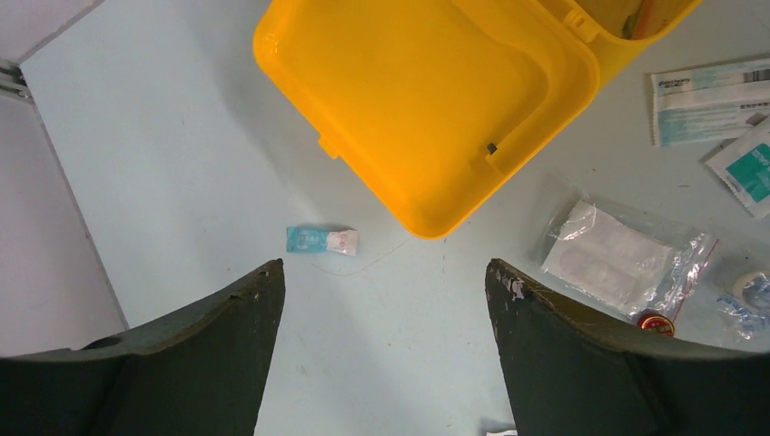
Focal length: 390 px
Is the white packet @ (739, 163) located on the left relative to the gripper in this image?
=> no
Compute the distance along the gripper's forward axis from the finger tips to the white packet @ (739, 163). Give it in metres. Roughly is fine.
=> 0.15 m
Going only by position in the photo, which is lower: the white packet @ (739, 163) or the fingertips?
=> the fingertips
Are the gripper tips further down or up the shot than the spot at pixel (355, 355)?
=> up
